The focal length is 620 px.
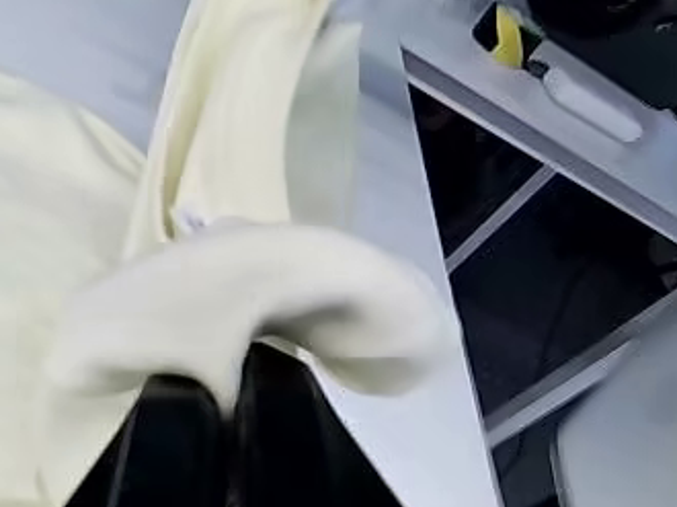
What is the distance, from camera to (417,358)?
0.300ft

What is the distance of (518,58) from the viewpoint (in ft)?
3.203

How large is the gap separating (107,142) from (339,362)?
28.4cm

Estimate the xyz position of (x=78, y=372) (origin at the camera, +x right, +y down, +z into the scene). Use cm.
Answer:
(-4.1, 1.9, 9.4)

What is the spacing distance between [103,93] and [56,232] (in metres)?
0.128

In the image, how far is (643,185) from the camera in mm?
923

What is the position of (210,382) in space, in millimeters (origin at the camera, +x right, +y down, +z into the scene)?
(-17, 17, 81)

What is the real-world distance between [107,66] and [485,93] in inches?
22.87

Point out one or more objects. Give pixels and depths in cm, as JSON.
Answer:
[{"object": "T-shirt", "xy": [257, 294], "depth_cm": 8.6}]

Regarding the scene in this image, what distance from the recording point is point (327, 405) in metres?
0.075

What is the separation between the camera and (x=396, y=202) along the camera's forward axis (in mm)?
468

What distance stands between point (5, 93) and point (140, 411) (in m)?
0.307

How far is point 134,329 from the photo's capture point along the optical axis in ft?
0.290

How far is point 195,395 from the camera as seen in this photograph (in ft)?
0.244

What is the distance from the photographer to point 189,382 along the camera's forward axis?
7.5 cm
